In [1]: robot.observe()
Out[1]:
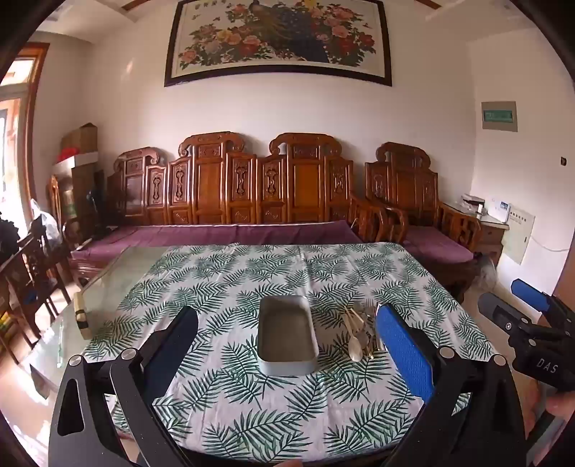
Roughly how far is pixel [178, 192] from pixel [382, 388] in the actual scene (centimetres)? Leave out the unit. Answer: 169
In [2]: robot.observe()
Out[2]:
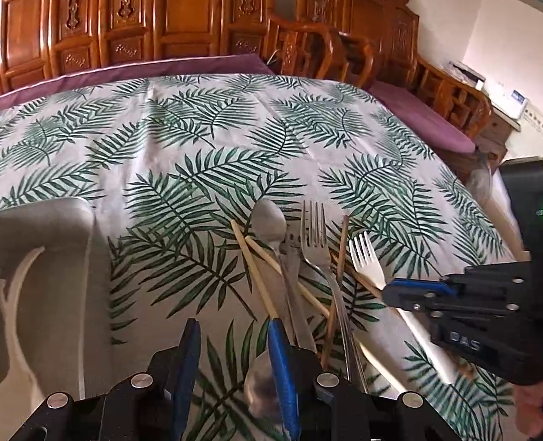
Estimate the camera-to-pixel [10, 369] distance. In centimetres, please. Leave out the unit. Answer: 10
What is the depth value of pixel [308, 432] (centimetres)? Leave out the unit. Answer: 6
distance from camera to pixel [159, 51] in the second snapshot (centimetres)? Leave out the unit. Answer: 93
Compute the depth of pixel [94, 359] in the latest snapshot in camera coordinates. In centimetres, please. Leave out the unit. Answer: 11
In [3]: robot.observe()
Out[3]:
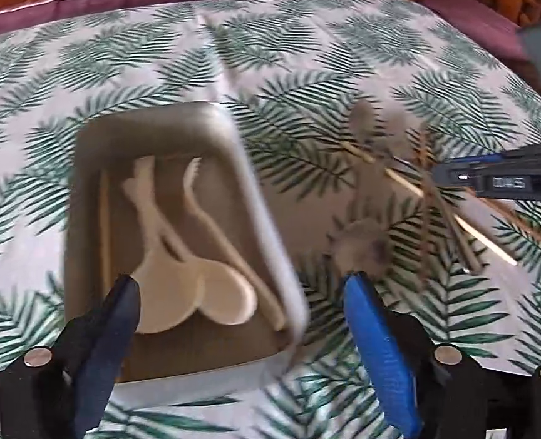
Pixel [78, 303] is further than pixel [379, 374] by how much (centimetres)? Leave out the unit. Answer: 10
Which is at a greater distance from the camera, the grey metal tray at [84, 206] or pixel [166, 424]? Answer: grey metal tray at [84, 206]
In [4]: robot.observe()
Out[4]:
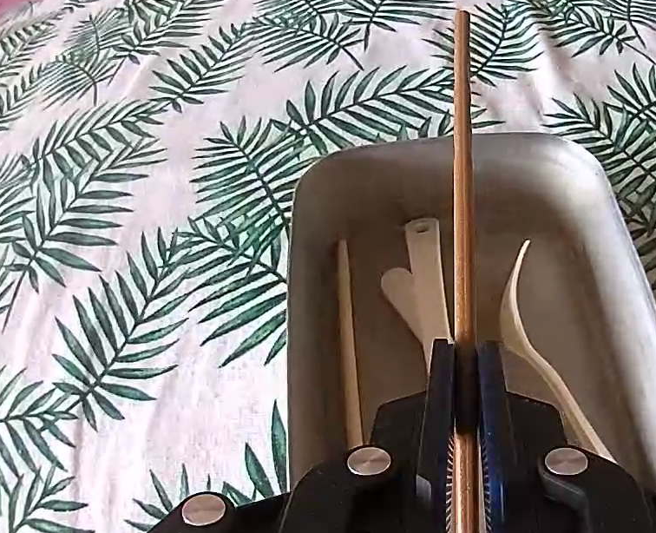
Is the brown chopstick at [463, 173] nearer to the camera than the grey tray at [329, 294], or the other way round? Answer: brown chopstick
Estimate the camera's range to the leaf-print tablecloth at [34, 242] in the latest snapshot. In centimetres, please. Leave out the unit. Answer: 30
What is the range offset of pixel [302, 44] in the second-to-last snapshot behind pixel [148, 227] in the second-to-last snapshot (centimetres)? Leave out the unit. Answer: 24
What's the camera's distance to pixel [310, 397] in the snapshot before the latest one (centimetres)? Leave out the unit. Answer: 21
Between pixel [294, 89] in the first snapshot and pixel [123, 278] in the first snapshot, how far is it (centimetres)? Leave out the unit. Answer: 157
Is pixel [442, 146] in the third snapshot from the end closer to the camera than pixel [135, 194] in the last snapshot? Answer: no
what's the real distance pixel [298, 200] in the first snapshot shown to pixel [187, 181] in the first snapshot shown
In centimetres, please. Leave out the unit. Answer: 85
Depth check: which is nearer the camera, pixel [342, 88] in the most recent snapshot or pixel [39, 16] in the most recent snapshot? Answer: pixel [342, 88] in the most recent snapshot
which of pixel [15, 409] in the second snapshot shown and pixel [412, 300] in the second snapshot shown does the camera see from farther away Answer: pixel [412, 300] in the second snapshot shown
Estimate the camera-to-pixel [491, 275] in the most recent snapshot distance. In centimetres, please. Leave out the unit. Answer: 23
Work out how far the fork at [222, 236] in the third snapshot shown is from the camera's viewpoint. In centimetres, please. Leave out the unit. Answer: 26
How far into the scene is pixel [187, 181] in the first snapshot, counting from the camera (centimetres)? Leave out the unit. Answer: 150
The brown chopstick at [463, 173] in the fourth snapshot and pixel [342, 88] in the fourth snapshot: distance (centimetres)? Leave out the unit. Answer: 20
